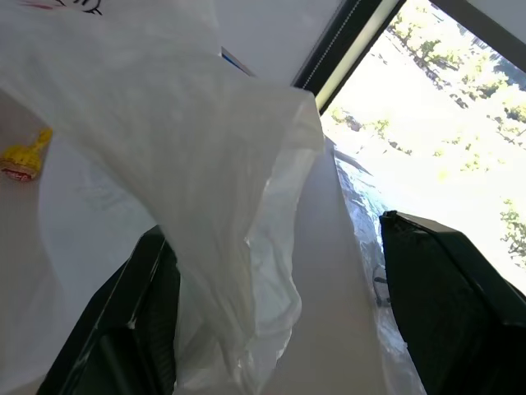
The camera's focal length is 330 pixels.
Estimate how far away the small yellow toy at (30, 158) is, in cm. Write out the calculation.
True size ≈ 2.2 cm
Endpoints: (23, 146), (38, 172)
Size in pixels = √((38 - 23)² + (172 - 146)²) = 30 px
Depth = focal length × true size / size in pixels = 330 × 2.2 / 30 = 24.2 cm
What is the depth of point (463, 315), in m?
0.063
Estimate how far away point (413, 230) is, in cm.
8.1
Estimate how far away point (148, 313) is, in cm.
6.3
